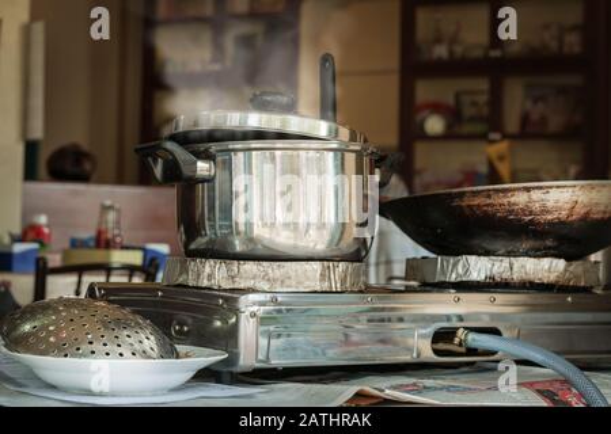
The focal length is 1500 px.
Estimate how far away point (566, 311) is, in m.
2.03
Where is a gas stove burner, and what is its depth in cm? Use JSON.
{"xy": [265, 275], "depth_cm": 191.2}
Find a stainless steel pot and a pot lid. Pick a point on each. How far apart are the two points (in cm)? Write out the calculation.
Stainless steel pot: pixel (272, 179), depth ≈ 190.4 cm
Pot lid: pixel (257, 128), depth ≈ 195.1 cm
Gap in the image plane ≈ 7.1 cm
Depth gap = 195.1 - 190.4 = 4.7 cm
Straight-line distance = sqrt(gap in the image plane^2 + depth gap^2) = sqrt(7.1^2 + 4.7^2) = 8.5 cm
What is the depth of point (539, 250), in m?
2.09
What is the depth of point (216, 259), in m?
1.94
